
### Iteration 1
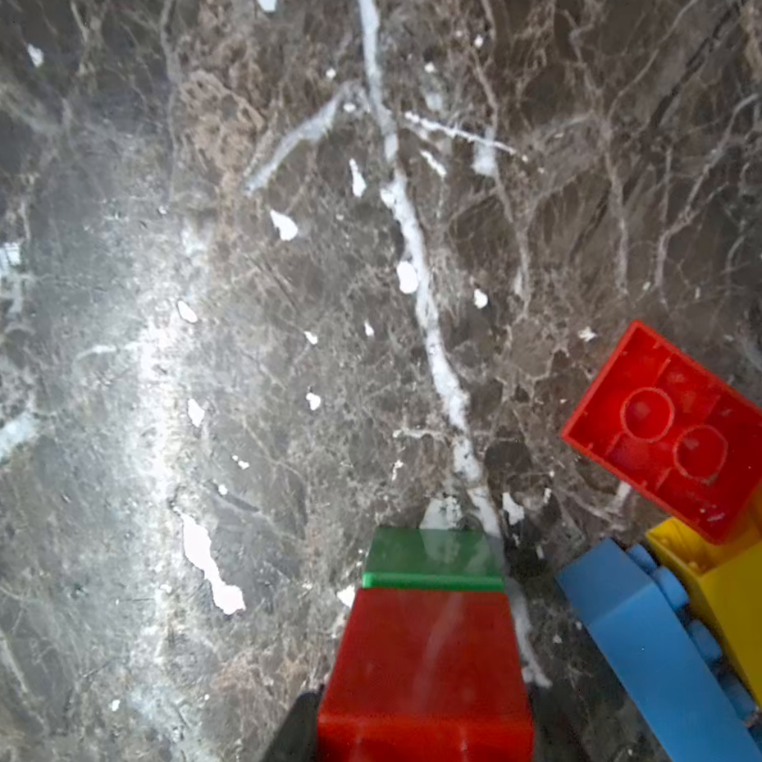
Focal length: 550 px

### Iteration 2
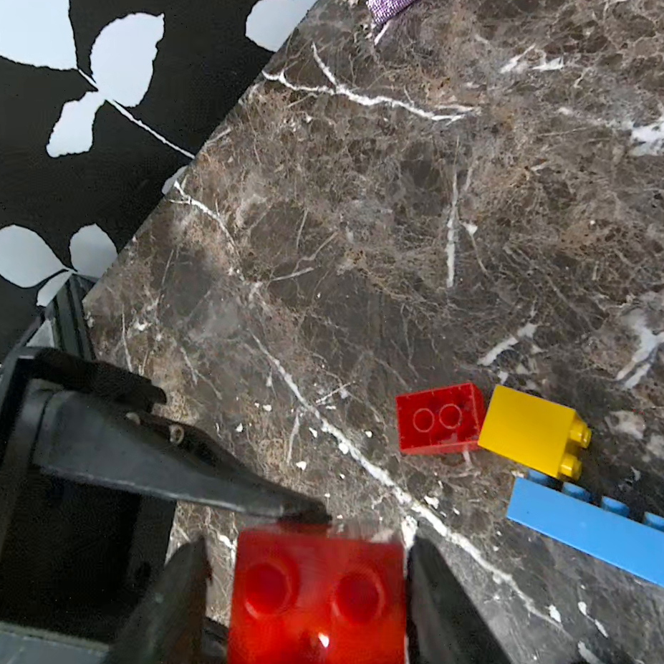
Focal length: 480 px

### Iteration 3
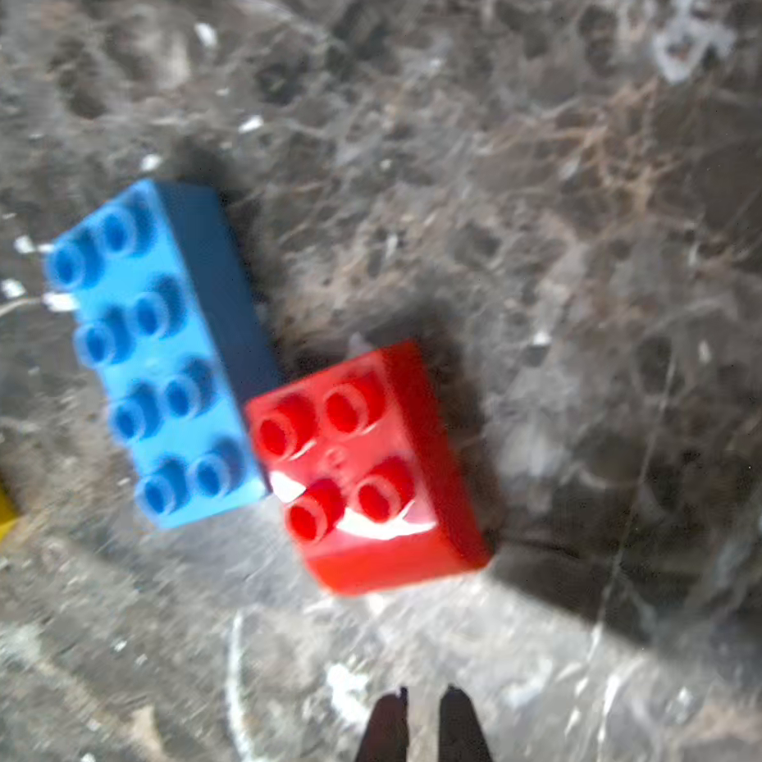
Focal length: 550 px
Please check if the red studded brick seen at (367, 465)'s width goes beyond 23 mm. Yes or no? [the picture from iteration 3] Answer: yes
